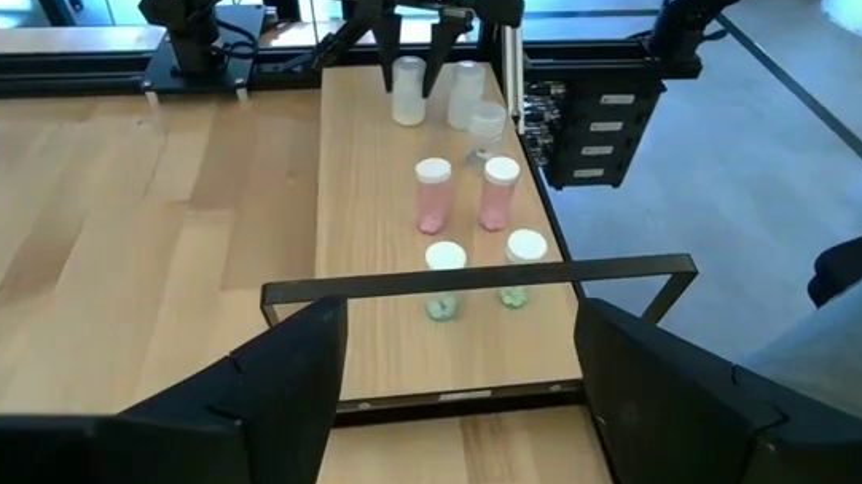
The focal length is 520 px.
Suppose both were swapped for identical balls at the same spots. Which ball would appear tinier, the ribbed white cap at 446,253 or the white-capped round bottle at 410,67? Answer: the white-capped round bottle
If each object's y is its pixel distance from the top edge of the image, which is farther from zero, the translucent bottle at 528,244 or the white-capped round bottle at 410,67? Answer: the translucent bottle
